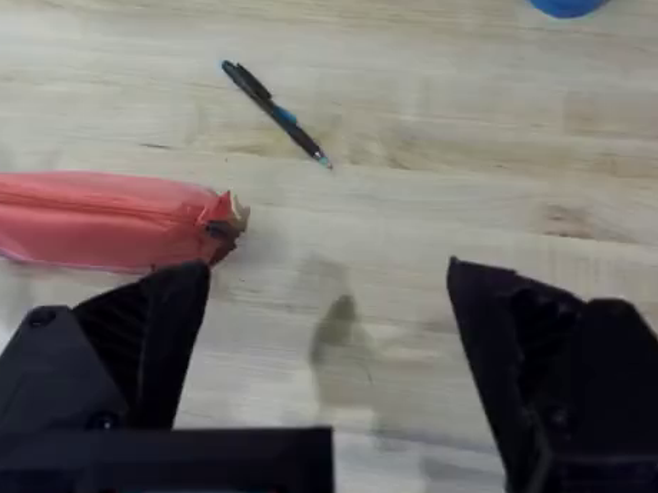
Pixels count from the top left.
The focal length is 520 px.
(1) What depth does the camera see the bag at (76, 220) at? No need to be exact.
Solution: 39 cm
(2) depth of point (311, 107)
No need to be exact.
Solution: 48 cm
(3) From the camera, how far is point (285, 59)? No need to be exact.
Solution: 49 cm
